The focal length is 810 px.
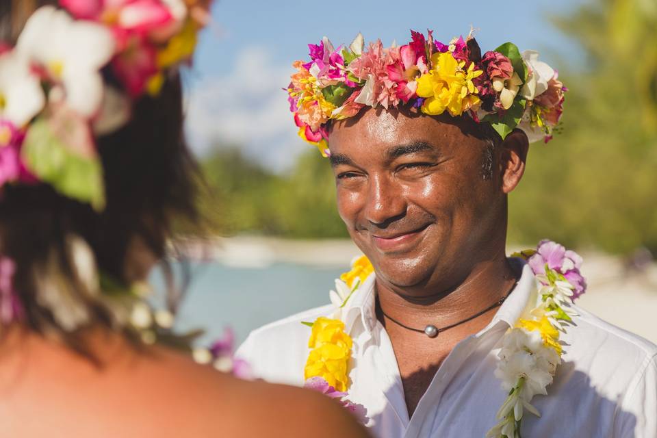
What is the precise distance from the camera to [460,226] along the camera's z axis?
2768mm

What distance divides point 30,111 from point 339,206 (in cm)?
181

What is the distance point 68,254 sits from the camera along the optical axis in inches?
47.9

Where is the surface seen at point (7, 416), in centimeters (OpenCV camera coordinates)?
(-47, 29, 117)

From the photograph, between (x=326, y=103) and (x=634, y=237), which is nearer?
(x=326, y=103)

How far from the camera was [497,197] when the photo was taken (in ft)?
9.46

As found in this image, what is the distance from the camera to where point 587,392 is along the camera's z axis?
8.35 feet

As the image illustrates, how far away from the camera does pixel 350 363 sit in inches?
114

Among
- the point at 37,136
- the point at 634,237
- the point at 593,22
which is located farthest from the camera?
the point at 593,22

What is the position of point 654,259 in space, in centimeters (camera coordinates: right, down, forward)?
(1049, 129, 2594)

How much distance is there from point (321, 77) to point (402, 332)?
968mm

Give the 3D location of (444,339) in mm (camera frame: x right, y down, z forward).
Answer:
(410, 425, 2850)

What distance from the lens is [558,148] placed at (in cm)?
2778

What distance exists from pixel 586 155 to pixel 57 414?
83.1ft

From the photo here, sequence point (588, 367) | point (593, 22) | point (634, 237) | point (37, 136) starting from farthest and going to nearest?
point (593, 22)
point (634, 237)
point (588, 367)
point (37, 136)

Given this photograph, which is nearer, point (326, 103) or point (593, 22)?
point (326, 103)

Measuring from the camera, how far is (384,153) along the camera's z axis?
9.03ft

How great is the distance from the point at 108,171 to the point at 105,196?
0.04 m

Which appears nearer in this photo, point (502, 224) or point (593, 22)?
point (502, 224)

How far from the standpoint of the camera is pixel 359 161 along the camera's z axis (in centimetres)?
280

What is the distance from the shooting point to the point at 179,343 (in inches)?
54.0

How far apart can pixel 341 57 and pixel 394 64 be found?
228mm

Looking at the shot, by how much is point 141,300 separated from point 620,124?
25.7 m
